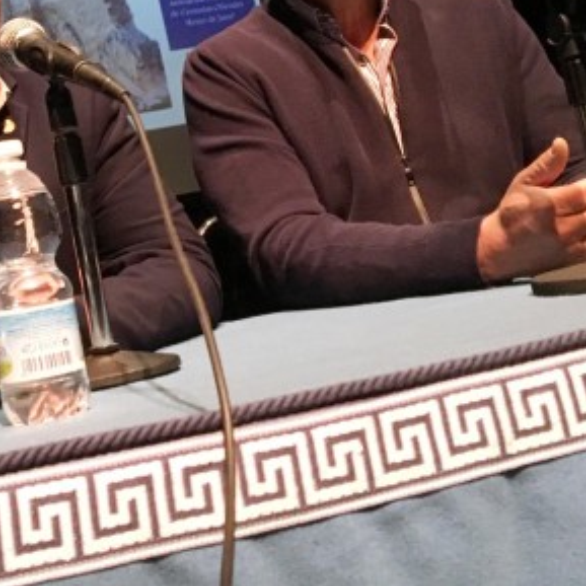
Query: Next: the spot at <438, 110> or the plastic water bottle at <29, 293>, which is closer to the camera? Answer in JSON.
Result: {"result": "plastic water bottle at <29, 293>"}
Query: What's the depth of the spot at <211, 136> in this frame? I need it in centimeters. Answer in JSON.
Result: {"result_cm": 181.2}
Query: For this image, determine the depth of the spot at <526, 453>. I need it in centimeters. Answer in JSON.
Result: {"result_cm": 101.0}
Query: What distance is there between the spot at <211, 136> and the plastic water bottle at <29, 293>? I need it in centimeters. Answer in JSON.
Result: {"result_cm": 66.9}
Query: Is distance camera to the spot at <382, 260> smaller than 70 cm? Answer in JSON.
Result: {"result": false}
